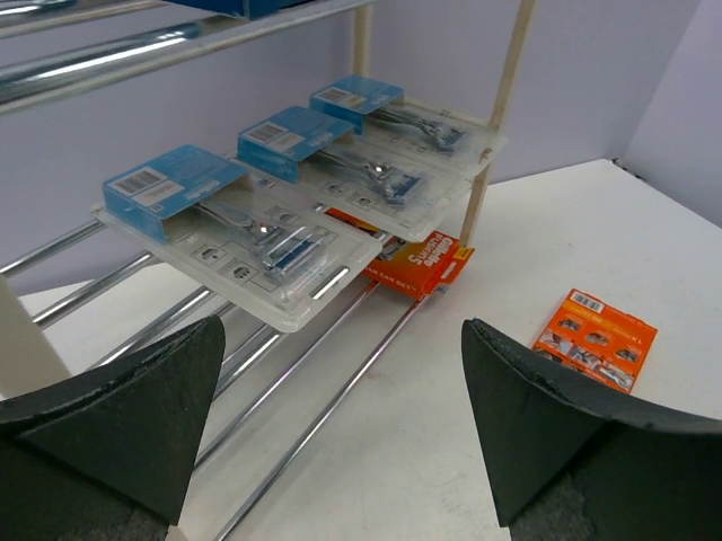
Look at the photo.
Question: In the camera's view, would moving the gripper a little to the right bring it sideways nearer to the cropped orange pack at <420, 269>?
Answer: yes

Question: Imagine wiping the image blank with a sideways stroke beginning at the right border. Does the blue box at <159, 188> vanish ahead of the centre point?
Answer: no

